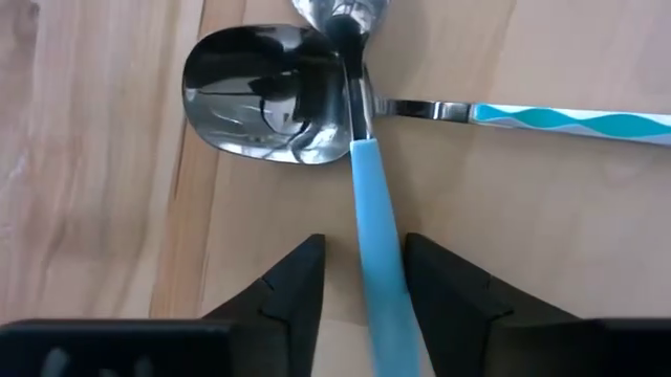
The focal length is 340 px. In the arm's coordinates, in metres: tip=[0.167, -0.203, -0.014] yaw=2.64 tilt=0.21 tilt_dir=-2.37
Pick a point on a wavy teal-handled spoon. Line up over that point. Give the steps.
Wavy teal-handled spoon: pixel (503, 113)
Spot straight below the gripper: (369, 250)
Gap right in the image ≈ 0.035 m
Gap up in the image ≈ 0.042 m
Image right, in the arm's axes = (cos(yaw), sin(yaw)) = (cos(2.64), sin(2.64)) = (-0.877, 0.481)
Image up, in the arm's axes = (-sin(yaw), cos(yaw)) = (-0.481, -0.877)
Move = gap right * image right + gap up * image up = 0.035 * (-0.877, 0.481) + 0.042 * (-0.481, -0.877) = (-0.051, -0.020) m
New position = tip + move = (0.167, -0.203) + (-0.051, -0.020) = (0.116, -0.223) m
Length of the move = sqrt((-0.051)^2 + (-0.020)^2) = 0.055 m
Already lined up (within 0.02 m)? 0.055 >= 0.02, so no
